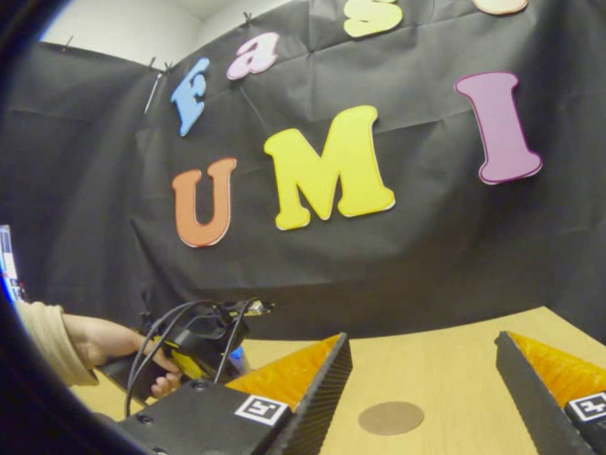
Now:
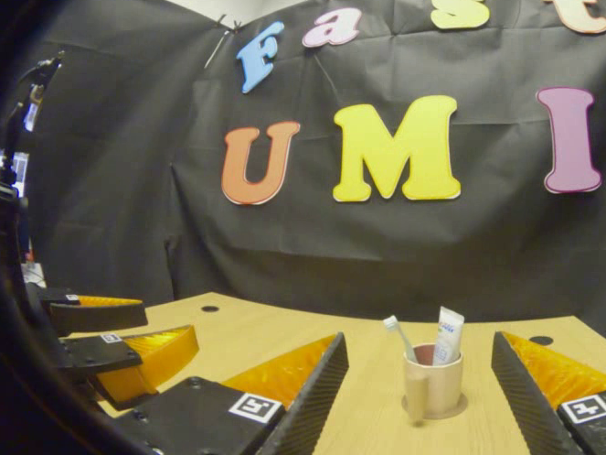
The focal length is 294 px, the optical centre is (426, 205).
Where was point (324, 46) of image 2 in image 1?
[246, 76]
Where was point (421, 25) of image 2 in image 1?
[336, 37]
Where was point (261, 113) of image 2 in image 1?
[200, 153]
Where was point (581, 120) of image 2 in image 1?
[508, 103]
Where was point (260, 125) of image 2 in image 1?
[201, 166]
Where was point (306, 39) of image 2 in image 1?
[230, 72]
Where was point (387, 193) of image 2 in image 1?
[325, 214]
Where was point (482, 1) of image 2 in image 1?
[393, 2]
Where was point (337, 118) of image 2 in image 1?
[267, 147]
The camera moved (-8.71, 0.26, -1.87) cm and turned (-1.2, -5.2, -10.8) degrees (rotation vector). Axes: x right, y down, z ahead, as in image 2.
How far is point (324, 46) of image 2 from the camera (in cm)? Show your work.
Same point in image 1: (246, 76)
Lens distortion: too large to triangulate
Depth ≈ 85.8 cm
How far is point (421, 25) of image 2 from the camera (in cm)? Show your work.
Same point in image 1: (336, 37)
Lens distortion: too large to triangulate
Depth ≈ 81.1 cm
